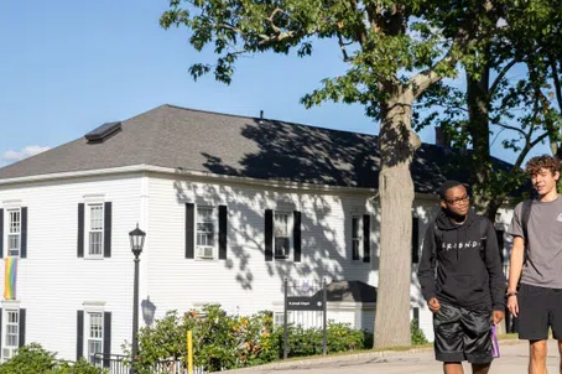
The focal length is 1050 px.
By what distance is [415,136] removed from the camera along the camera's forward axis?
992 inches

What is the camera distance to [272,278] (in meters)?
33.9

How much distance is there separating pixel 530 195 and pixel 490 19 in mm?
9375

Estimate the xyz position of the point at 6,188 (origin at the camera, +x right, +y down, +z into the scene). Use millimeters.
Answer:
(-9194, 64, 35102)

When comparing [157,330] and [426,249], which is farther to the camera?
[157,330]

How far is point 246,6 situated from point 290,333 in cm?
887

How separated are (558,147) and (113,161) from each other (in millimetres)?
13461

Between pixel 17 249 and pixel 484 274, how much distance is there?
28251 millimetres

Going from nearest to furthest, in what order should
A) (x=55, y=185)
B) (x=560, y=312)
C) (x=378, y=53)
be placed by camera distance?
(x=560, y=312) → (x=378, y=53) → (x=55, y=185)

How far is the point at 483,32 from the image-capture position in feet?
84.7

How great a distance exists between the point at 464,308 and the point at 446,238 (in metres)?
0.57

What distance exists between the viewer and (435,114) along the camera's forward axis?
101ft

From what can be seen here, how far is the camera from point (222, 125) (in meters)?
36.7

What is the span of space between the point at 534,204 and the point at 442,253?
2.62 ft

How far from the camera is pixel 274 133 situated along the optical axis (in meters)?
38.3

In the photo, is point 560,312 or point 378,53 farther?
point 378,53

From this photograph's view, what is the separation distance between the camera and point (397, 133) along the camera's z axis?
2492 cm

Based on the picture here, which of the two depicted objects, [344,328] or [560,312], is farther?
[344,328]

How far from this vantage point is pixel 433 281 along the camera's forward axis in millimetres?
8235

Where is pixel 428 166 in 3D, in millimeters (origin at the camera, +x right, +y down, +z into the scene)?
(5916, -815, 41849)

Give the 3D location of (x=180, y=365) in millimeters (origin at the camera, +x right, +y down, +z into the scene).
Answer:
(-2694, 4776, 27785)

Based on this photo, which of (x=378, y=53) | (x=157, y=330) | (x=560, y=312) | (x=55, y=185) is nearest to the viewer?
(x=560, y=312)

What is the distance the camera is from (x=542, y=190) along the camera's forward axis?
8.12 m
